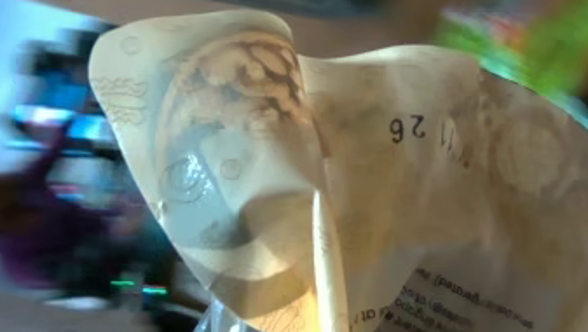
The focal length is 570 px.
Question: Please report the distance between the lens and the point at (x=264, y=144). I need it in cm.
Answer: approximately 8.9 centimetres

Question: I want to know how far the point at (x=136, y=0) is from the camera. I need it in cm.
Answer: approximately 47.9 centimetres

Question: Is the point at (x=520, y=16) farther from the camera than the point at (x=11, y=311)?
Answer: nope

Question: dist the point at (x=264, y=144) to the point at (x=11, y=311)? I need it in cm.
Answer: approximately 38.6 centimetres

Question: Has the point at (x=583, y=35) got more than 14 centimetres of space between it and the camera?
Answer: yep

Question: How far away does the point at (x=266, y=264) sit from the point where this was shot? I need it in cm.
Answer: approximately 9.0 centimetres

